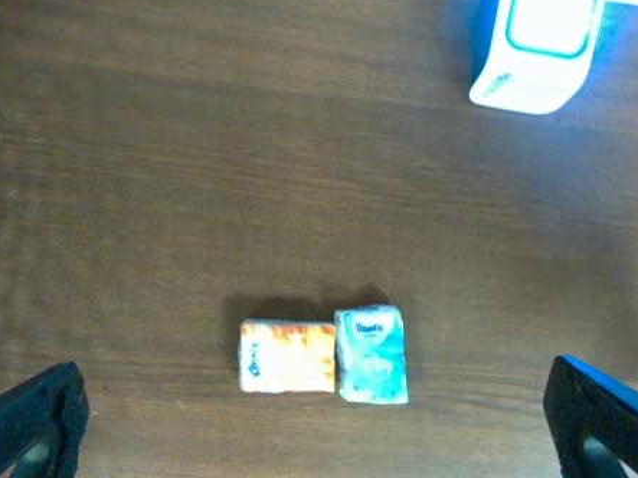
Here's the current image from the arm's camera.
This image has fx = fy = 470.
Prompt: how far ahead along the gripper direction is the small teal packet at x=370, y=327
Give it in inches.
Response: Approx. 8.8 in

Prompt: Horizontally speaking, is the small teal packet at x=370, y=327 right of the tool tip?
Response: Yes

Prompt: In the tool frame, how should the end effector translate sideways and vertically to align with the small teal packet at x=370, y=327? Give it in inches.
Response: 1.6 in to the right, 6.6 in down

